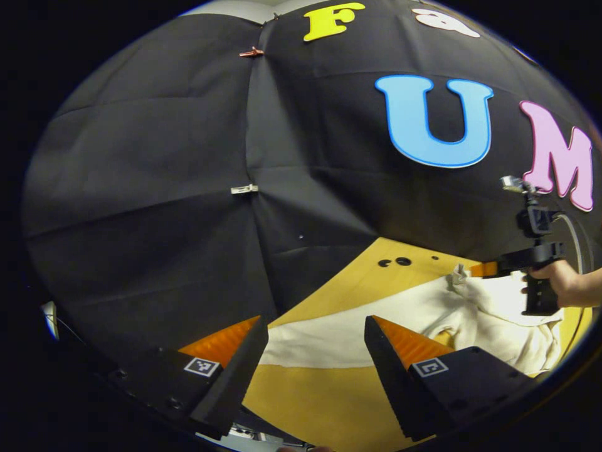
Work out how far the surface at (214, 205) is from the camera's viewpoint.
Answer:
0.587 meters
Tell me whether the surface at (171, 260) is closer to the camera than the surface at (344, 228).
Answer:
yes
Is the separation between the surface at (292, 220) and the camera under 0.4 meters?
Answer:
no
